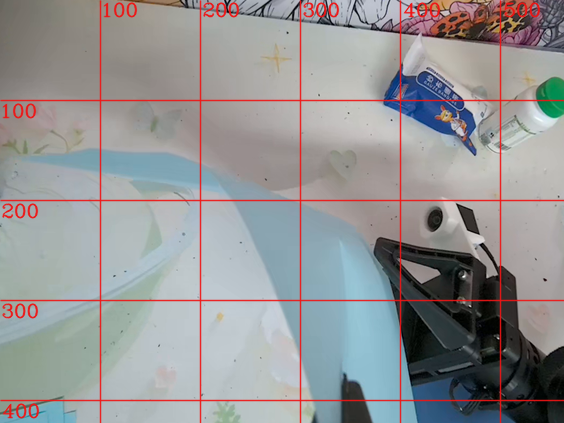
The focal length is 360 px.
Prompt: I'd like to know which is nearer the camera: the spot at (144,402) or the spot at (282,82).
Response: spot at (144,402)

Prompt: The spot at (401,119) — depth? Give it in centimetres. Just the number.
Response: 42.7

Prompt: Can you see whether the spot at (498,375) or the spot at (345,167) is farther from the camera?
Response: spot at (345,167)

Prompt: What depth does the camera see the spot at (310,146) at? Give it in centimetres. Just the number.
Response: 40.0

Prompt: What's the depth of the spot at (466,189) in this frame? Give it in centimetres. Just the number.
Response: 41.9

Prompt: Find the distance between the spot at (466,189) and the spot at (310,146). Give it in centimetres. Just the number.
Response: 20.3

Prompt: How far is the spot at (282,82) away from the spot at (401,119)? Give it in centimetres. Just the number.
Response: 15.0

